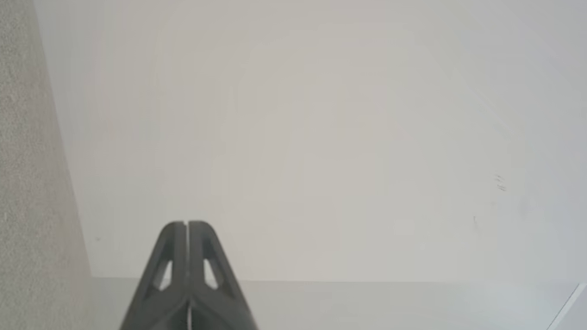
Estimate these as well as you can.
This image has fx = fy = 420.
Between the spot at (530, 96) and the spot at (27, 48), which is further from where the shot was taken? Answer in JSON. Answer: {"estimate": "spot at (530, 96)"}
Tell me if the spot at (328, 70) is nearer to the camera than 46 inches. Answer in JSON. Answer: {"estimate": true}
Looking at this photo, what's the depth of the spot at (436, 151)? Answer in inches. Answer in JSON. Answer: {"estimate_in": 24.9}
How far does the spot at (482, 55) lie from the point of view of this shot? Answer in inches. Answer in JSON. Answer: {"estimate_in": 22.1}
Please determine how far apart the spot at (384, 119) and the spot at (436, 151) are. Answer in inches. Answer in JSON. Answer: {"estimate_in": 3.6}
